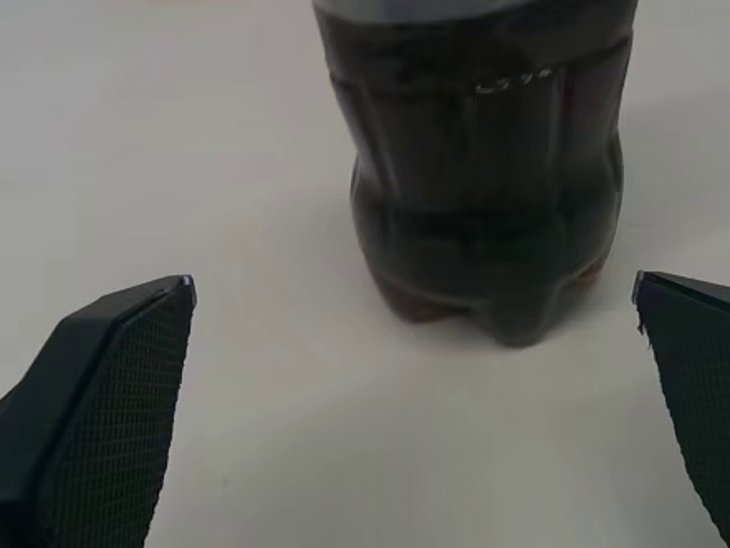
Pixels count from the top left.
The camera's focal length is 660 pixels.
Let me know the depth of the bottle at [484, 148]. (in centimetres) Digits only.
12.4
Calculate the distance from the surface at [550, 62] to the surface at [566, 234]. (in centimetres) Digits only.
4.0
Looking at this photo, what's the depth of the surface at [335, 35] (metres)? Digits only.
0.120
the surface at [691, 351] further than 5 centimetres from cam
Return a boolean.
true
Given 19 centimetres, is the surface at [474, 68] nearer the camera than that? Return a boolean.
true
